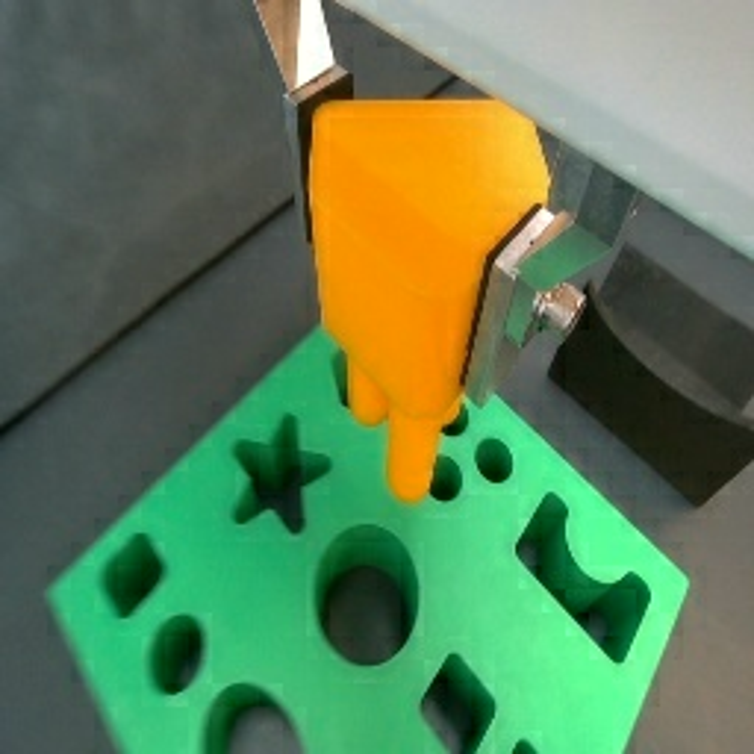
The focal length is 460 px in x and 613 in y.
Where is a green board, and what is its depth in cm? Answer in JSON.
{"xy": [534, 611], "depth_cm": 22.5}
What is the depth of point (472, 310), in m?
0.117
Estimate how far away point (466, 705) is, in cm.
23.9
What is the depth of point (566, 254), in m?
0.098
